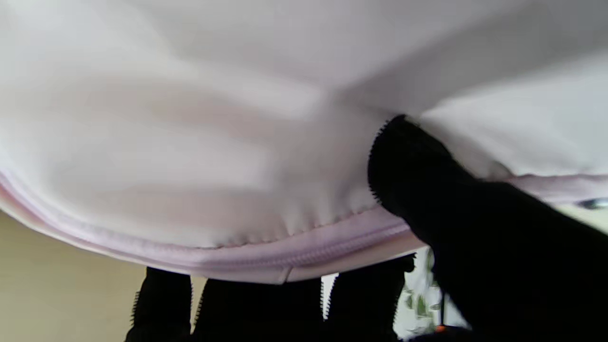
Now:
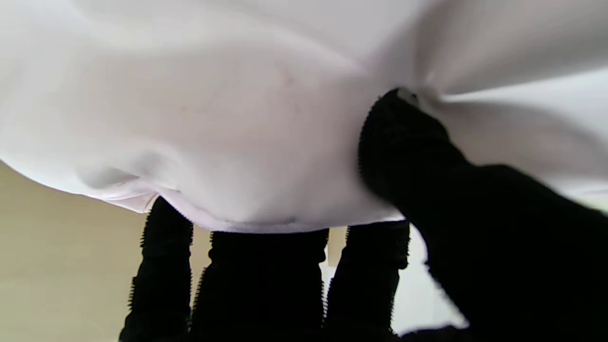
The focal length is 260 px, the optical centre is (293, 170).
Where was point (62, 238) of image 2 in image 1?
out of view
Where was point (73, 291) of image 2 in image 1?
out of view
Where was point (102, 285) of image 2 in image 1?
out of view
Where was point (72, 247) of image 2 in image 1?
out of view
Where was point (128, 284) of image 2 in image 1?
out of view
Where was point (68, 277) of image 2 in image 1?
out of view
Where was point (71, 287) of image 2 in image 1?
out of view
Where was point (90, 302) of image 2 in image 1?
out of view
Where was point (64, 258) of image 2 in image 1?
out of view
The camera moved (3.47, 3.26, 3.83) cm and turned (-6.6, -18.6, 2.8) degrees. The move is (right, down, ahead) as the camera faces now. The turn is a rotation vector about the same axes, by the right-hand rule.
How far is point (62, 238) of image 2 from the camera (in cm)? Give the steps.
Same point in image 1: out of view, so can't triangulate
Depth ~ 24.0 cm
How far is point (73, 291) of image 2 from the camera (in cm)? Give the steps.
Same point in image 1: out of view, so can't triangulate
Depth ~ 24.1 cm
